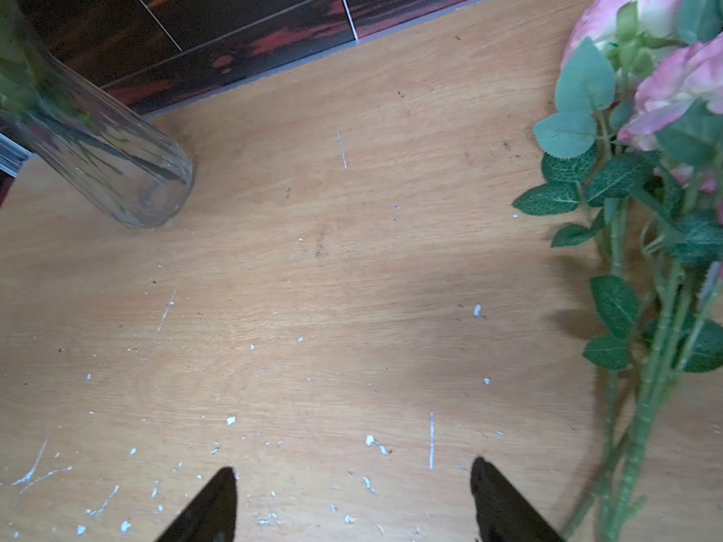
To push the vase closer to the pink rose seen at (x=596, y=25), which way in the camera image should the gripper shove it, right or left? right
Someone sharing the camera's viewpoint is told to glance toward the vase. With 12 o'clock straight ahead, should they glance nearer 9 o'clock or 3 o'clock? 9 o'clock
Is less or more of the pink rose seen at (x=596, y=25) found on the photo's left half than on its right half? less
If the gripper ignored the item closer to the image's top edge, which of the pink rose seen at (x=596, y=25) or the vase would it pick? the vase
